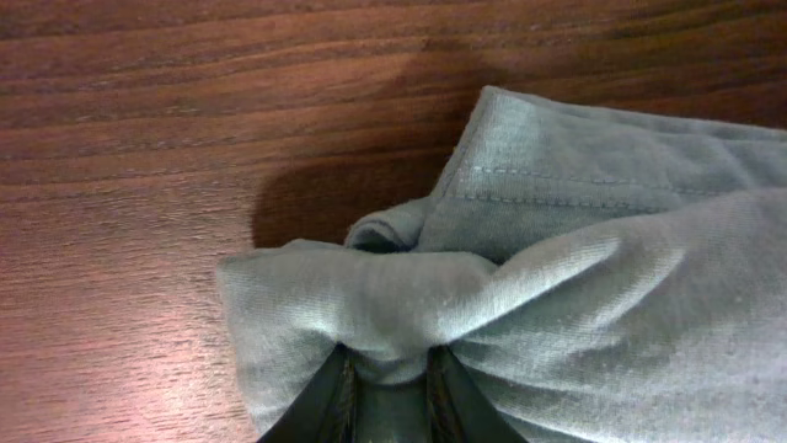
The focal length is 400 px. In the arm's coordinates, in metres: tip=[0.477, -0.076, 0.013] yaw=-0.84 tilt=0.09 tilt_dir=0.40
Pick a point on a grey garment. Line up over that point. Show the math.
Grey garment: pixel (583, 262)
Going straight down, the gripper lands at: (390, 364)
Offset right in the picture ≈ 0.042 m
Offset up in the picture ≈ 0.026 m
Picture right, in the arm's axes = (cos(yaw), sin(yaw)) = (cos(-0.84), sin(-0.84)) = (0.667, -0.745)
Picture up, in the arm's axes = (-sin(yaw), cos(yaw)) = (0.745, 0.667)
Move = offset right * picture right + offset up * picture up = 0.042 * (0.667, -0.745) + 0.026 * (0.745, 0.667) = (0.047, -0.014) m
Target = tip + move = (0.477, -0.076) + (0.047, -0.014) = (0.524, -0.090) m
Length of the move = sqrt(0.047^2 + (-0.014)^2) = 0.049 m
Already lined up (within 0.02 m)? 0.049 >= 0.02, so no
